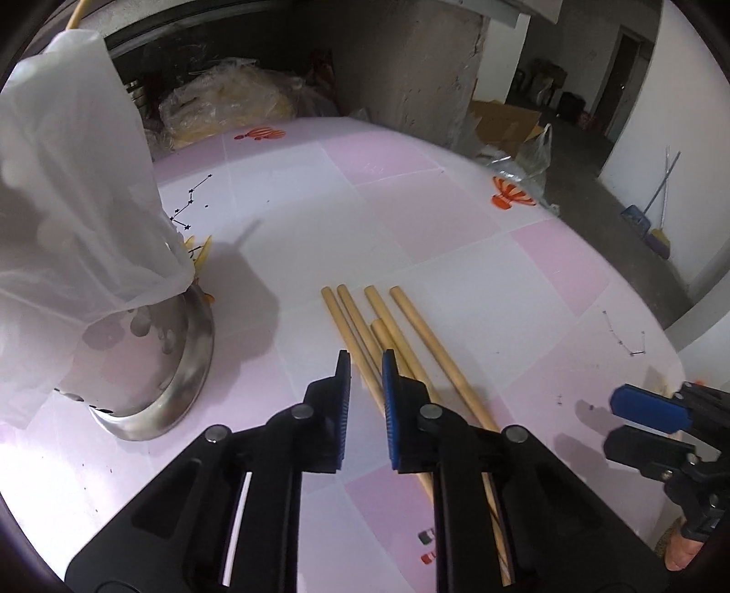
The actual distance between point 350,405 and point 488,354 is close to 8.7cm.
The actual distance between point 351,163 and point 554,99 is close to 456.8cm.
The actual distance between point 493,304 and point 178,118 is close to 42.8cm.
In this image, the depth of point 505,234 is roughly 21.8cm.
